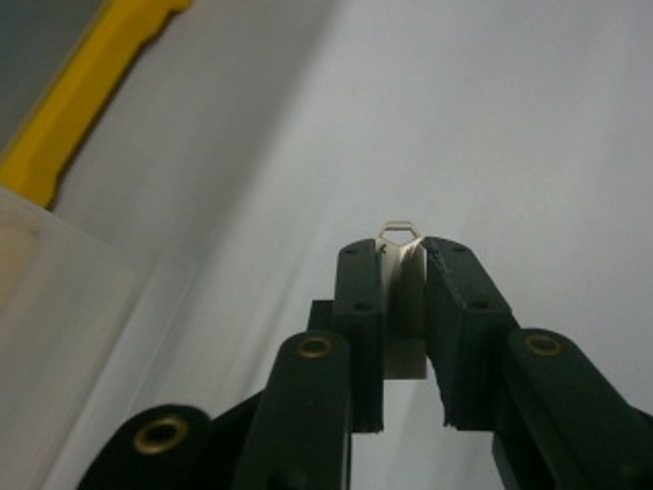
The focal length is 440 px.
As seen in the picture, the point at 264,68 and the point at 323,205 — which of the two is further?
the point at 264,68

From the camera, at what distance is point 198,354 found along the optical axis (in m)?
0.167

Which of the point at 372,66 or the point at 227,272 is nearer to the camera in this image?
the point at 227,272

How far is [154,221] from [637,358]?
0.188m

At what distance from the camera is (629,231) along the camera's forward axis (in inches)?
5.79

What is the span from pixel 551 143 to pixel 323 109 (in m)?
0.096

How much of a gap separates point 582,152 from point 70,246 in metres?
0.213

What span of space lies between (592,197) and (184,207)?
0.162m

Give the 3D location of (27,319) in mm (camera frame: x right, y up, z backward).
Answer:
(-120, -30, -188)

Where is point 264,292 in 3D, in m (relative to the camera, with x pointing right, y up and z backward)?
(-0.023, -0.018, -0.170)

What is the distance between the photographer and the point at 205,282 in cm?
17.7

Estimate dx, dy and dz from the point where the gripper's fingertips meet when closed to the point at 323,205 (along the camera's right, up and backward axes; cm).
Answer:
(-2.1, 2.3, -6.6)

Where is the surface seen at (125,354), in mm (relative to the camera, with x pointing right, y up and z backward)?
(-75, -41, -174)

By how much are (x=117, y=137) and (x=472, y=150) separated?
16.2cm

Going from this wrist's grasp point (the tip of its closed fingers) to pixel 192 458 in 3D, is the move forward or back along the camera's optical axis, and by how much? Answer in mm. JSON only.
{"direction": "back", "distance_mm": 56}

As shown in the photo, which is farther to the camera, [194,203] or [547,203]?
[194,203]

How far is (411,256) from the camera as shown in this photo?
0.320 ft

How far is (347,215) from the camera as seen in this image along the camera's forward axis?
174mm

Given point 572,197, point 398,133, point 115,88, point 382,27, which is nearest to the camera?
point 572,197

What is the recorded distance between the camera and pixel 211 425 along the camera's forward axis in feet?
0.206

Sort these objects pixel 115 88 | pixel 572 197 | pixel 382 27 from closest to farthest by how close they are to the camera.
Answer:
pixel 572 197
pixel 382 27
pixel 115 88

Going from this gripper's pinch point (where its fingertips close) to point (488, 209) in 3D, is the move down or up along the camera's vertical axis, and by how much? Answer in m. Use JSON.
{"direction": "up", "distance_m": 0.021}

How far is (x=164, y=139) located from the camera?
209 mm

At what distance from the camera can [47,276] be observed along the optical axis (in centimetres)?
19.4

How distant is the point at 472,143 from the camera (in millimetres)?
174

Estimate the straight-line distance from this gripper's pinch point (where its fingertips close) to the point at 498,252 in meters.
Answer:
0.061

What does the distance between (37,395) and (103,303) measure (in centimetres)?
3.9
